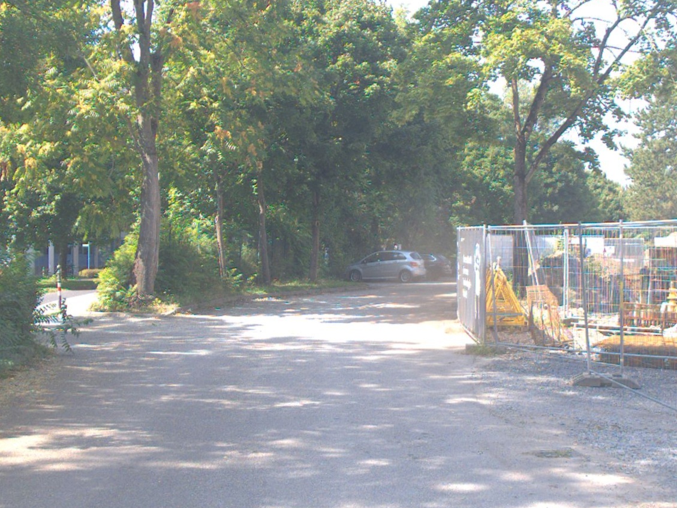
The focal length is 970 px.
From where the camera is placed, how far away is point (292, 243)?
4511 cm

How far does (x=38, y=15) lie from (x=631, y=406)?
8.65 metres

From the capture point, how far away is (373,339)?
17.9m

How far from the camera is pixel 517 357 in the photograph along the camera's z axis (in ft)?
49.6

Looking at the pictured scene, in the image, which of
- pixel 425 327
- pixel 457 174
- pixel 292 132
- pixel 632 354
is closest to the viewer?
pixel 632 354

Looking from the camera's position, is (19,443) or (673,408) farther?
(673,408)

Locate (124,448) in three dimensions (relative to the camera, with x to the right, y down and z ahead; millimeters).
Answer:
(-1724, 1494, 7782)

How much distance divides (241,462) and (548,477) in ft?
7.71

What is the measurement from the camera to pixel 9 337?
38.1 ft

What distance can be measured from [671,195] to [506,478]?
76411 millimetres

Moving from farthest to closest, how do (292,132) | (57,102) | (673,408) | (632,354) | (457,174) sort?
(457,174) > (292,132) > (57,102) > (632,354) > (673,408)

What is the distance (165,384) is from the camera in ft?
38.1

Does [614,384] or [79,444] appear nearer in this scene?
[79,444]

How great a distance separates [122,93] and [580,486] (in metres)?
19.1

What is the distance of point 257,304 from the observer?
2661 centimetres

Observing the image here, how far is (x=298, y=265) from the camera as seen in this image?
44368 millimetres

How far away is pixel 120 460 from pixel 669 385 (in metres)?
7.82

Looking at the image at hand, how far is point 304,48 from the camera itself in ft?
92.7

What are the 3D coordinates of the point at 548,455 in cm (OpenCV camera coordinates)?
(172, 157, 794)

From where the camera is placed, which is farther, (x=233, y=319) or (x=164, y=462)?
(x=233, y=319)

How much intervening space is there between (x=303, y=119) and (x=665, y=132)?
56.5m

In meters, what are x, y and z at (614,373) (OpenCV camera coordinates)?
(3.54, 1.47, 12.45)

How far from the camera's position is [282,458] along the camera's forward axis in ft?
25.2
